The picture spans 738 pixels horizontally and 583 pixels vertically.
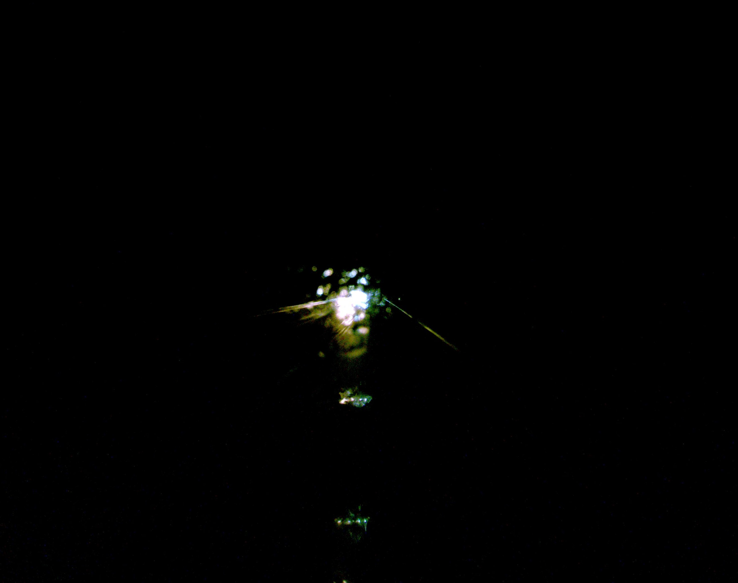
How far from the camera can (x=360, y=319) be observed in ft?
51.8

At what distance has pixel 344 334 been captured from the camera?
10.0 meters

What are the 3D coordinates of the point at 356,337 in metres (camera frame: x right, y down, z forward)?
(-0.58, 1.58, 9.29)

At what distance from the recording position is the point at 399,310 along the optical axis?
22619 mm

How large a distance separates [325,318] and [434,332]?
7.85 m

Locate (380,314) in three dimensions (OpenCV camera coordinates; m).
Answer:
(0.43, 1.66, 19.16)

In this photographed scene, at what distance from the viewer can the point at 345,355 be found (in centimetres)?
679

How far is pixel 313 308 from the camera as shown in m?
25.6

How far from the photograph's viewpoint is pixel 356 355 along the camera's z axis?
6.80m

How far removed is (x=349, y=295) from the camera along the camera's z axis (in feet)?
118

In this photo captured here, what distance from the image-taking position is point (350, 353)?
7.00m

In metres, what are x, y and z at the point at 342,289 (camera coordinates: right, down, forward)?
(-4.06, 0.00, 35.75)

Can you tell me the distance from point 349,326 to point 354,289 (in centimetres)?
2347

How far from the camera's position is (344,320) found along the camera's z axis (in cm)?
1517
